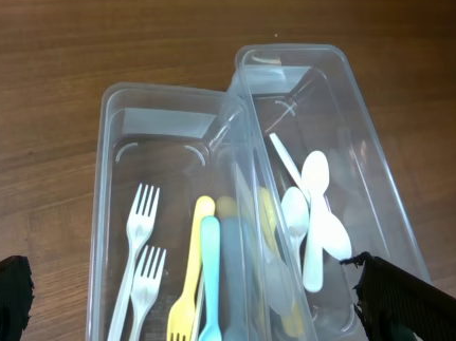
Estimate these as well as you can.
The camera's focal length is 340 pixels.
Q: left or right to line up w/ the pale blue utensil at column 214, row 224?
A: right
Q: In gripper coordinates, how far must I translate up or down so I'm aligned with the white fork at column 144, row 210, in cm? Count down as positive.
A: 14
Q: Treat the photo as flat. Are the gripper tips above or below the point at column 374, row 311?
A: above
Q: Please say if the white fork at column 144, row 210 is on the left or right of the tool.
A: left
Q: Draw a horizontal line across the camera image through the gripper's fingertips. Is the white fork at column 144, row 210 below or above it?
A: above
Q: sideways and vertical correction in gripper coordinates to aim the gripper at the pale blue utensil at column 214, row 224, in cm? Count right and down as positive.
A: [2, 15]
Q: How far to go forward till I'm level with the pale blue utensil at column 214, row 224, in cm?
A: 22
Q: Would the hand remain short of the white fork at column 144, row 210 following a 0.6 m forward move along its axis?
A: no
